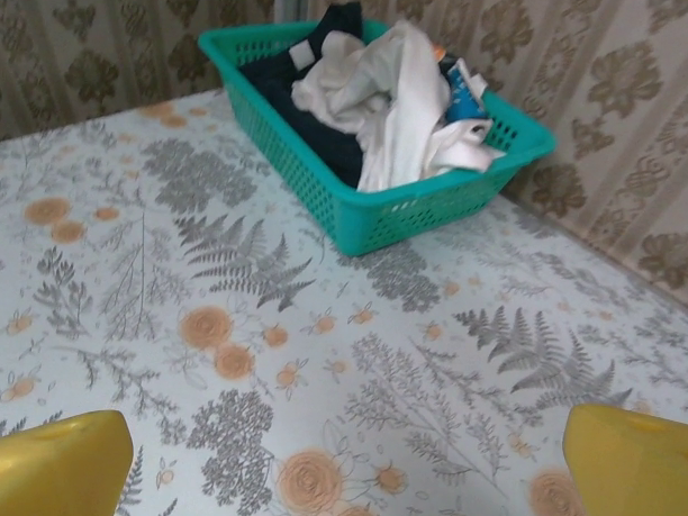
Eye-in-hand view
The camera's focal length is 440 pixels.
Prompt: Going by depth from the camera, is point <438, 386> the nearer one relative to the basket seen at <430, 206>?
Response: yes

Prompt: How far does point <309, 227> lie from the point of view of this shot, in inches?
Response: 18.0in

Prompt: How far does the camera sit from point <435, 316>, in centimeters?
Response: 39.6cm

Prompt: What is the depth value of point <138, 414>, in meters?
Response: 0.301m

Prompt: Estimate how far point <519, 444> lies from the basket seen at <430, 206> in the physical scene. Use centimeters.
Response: 21.2cm

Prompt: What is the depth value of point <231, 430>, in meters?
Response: 0.302m

